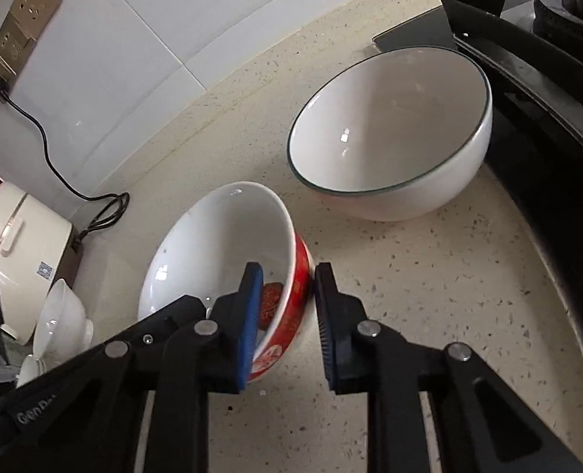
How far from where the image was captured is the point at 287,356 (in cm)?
15.6

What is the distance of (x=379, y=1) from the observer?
0.277m

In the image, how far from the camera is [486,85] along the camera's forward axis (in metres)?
0.099

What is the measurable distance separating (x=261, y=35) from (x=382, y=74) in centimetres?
24.5

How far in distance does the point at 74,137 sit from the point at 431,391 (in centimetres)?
56.3

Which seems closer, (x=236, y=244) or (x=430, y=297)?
(x=430, y=297)

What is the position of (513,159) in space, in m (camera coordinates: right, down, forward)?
(0.124, -0.038, 0.129)

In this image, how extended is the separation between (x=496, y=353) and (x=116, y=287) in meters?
0.369

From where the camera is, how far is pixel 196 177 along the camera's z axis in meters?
0.331

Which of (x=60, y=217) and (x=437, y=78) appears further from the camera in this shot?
(x=60, y=217)

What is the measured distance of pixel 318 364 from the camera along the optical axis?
0.473 feet

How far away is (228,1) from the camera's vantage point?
27.2cm

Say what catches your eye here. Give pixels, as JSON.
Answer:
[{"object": "cream rice cooker", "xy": [22, 261]}]

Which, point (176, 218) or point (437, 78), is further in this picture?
point (176, 218)

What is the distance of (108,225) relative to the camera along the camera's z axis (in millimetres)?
429

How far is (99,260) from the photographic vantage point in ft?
1.287

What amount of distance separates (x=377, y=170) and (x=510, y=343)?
12.3 cm

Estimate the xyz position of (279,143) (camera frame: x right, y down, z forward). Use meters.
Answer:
(-0.012, -0.086, 0.269)
